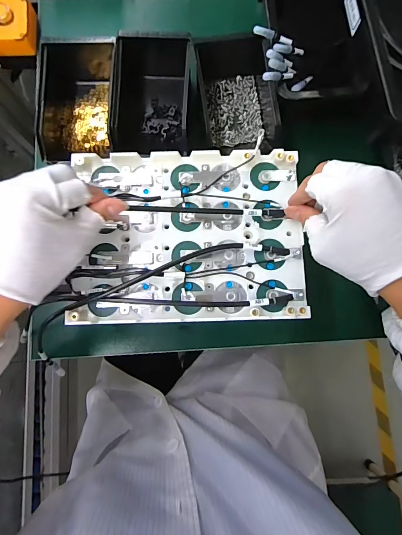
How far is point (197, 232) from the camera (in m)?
0.320
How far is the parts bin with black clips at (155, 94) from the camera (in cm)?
48.1
